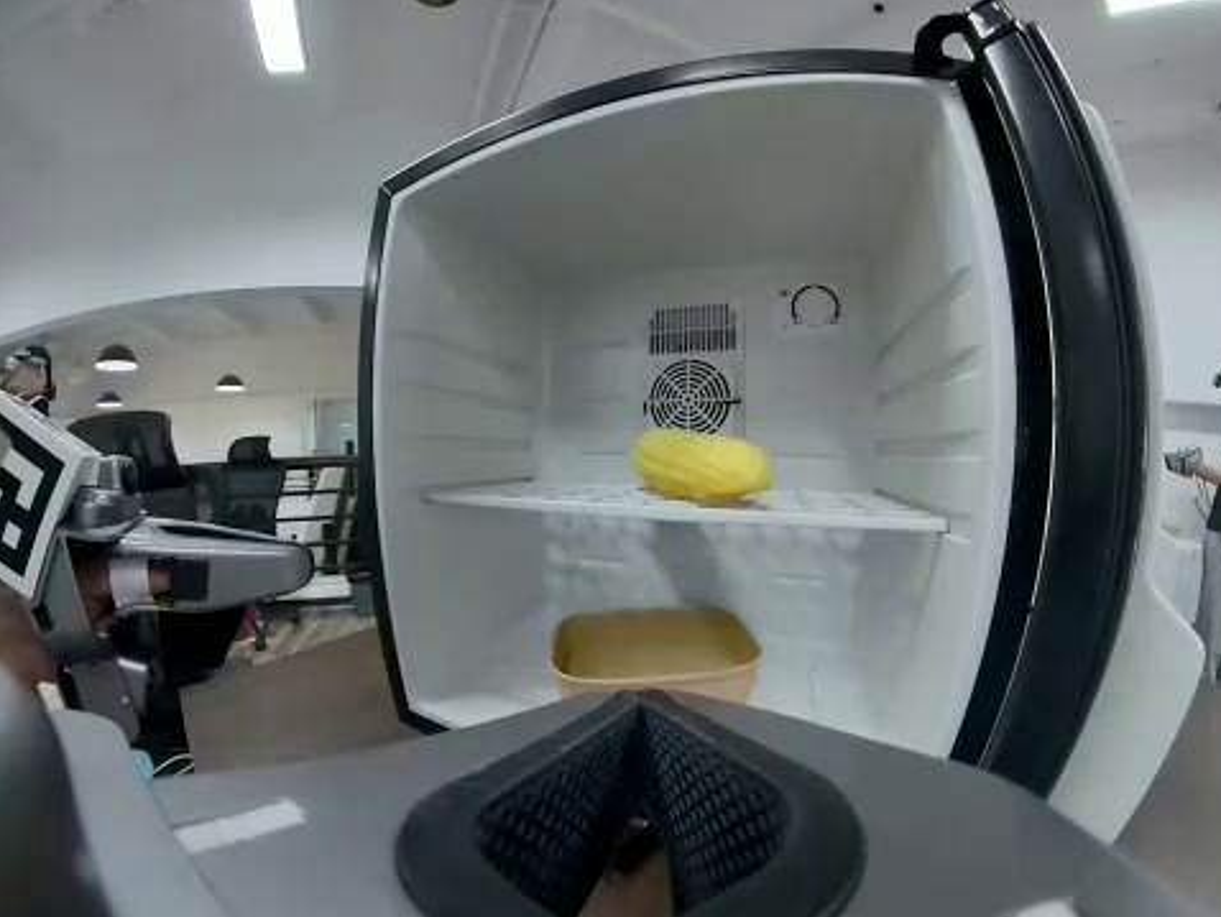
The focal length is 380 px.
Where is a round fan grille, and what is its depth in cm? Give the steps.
Position in the image: (693, 394)
Endpoints: (649, 391), (738, 400)
Size in the image = sqrt((738 - 649)^2 + (400 - 391)^2) = 89 px
Real size: about 9.3 cm
Depth = focal length * real size / size in the image = 380 * 9.3 / 89 = 39.7 cm
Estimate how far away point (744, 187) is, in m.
0.240
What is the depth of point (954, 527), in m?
0.175
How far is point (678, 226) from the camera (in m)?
0.298
